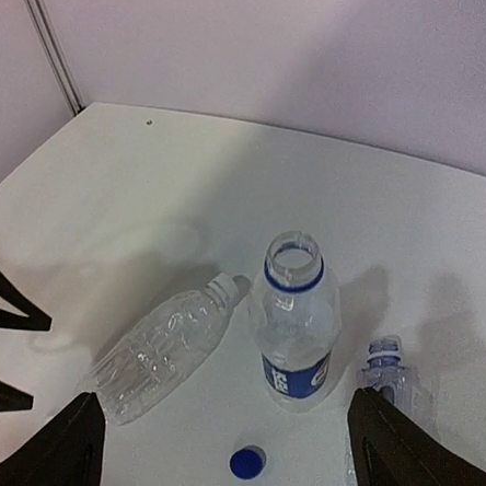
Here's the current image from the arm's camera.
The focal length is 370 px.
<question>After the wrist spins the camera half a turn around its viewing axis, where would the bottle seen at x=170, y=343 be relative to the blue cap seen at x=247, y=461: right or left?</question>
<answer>Right.</answer>
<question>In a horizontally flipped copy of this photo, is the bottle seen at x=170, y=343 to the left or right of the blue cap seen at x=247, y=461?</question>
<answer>Right.</answer>
